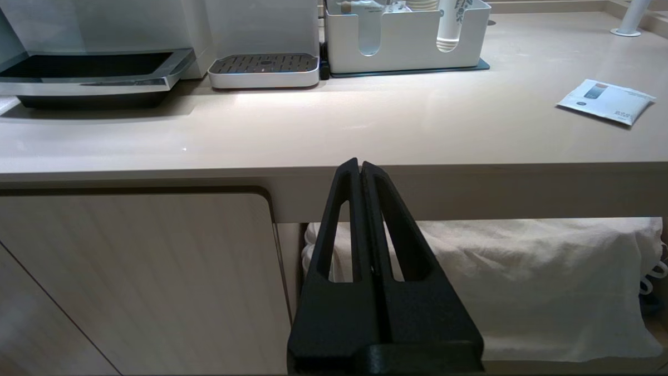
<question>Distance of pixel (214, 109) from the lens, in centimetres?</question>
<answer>Approximately 57 cm</answer>
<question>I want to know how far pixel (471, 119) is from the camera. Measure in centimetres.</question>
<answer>Approximately 53 cm</answer>
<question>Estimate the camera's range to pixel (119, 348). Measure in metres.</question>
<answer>Approximately 0.73 m</answer>
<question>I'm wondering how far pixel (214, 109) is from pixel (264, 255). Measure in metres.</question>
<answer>Approximately 0.24 m</answer>
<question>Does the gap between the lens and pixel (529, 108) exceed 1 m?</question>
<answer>No</answer>
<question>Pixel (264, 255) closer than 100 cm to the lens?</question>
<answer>Yes</answer>
